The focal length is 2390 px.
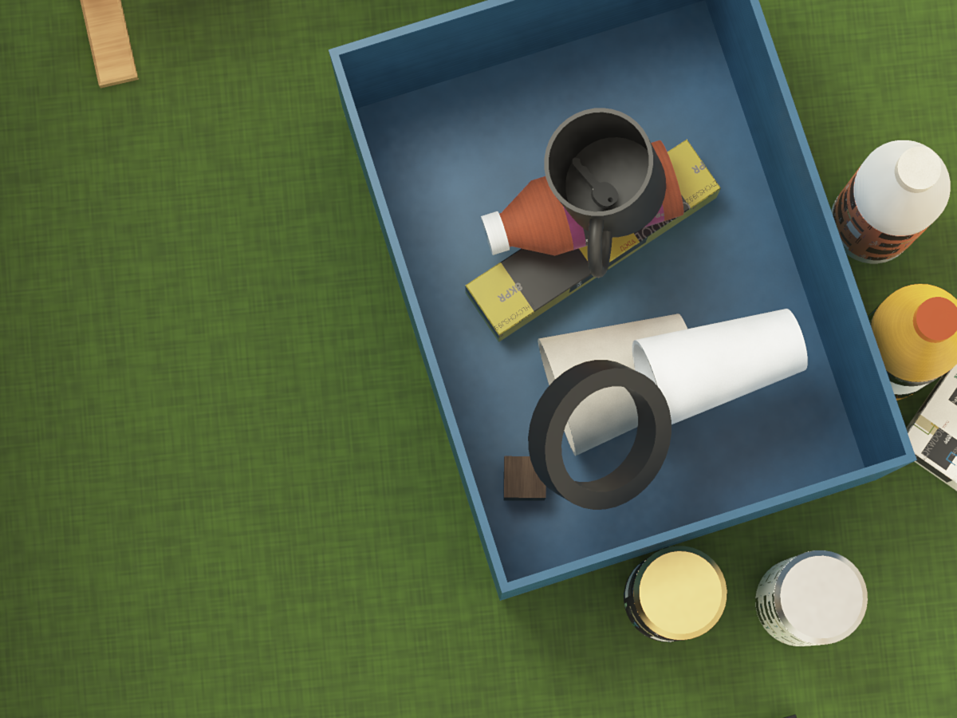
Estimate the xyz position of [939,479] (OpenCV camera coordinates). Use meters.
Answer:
(0.350, 0.091, 1.813)

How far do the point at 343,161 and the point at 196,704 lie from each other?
1.407 feet

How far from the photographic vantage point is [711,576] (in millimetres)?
1683

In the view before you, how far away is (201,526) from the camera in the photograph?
1809 mm

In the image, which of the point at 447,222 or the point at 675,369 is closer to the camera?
the point at 675,369

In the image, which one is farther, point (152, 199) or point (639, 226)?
point (152, 199)

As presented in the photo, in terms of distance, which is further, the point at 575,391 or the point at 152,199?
the point at 152,199

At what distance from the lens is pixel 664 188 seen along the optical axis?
1721mm

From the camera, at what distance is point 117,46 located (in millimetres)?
1846

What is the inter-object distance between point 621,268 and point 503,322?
0.11 metres

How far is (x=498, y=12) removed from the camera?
1.71m

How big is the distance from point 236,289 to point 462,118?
0.22 meters

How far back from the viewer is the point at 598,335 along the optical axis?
1755 millimetres

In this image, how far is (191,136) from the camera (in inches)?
72.78

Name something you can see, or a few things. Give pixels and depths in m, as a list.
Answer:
- can (812,599): 1.681 m
- cup (721,360): 1.683 m

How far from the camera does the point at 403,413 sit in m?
1.82

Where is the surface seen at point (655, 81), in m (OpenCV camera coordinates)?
(0.137, -0.215, 1.851)

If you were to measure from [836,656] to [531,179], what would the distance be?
43.0 centimetres
